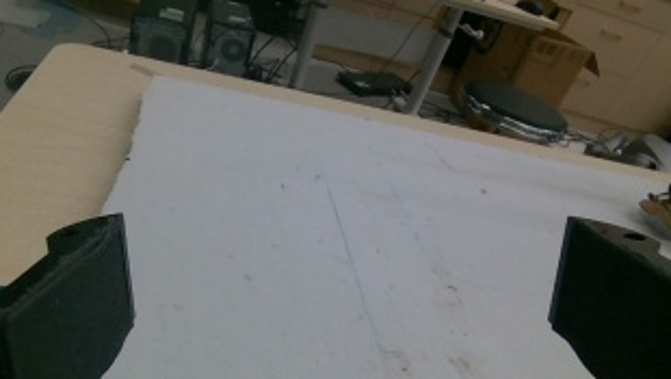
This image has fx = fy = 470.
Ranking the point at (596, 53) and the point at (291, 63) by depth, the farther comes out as the point at (596, 53).
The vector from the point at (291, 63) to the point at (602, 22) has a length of 161.6 centimetres.
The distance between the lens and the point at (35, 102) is 32.9 centimetres.
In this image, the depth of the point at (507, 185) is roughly 42.5 centimetres.
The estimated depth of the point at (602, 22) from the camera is 255.4 centimetres.
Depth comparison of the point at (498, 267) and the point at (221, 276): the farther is the point at (498, 267).
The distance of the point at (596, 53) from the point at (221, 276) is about 290.7 centimetres.
